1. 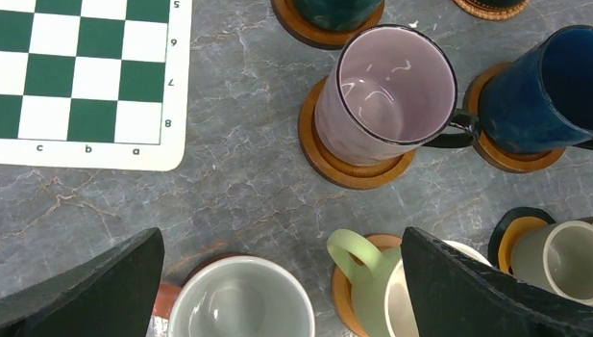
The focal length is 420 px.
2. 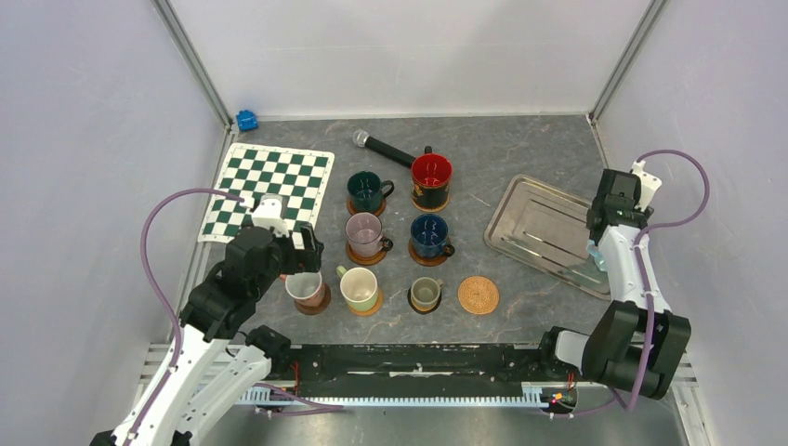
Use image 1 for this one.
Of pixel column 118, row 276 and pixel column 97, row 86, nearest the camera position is pixel column 118, row 276.
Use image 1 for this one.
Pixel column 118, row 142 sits 0.34 metres from the camera.
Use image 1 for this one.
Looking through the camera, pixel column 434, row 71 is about 0.31 metres away.
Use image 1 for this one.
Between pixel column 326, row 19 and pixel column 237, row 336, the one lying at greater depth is pixel column 326, row 19.
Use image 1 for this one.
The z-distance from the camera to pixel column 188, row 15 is 0.37 metres.
